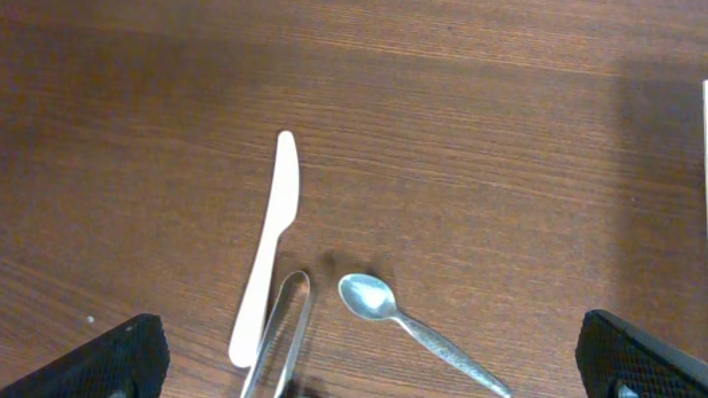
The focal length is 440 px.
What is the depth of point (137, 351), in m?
0.085
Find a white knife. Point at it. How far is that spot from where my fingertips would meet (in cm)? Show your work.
Where the fingertips would meet: pixel (371, 335), depth: about 9.5 cm
White knife: pixel (283, 201), depth: about 33.9 cm
Forward = object depth - fingertip depth = 33.9 - 9.5 = 24.4 cm
Right of the fingertips: about -7.1 cm
Down from the fingertips: about -1.8 cm
Total distance = sqrt(forward^2 + right^2 + down^2) = sqrt(24.4^2 + (-7.1)^2 + (-1.8)^2) = 25.5 cm
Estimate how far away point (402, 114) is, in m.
0.350
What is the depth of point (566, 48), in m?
0.348
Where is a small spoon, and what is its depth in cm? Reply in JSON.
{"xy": [366, 294], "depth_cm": 30.7}
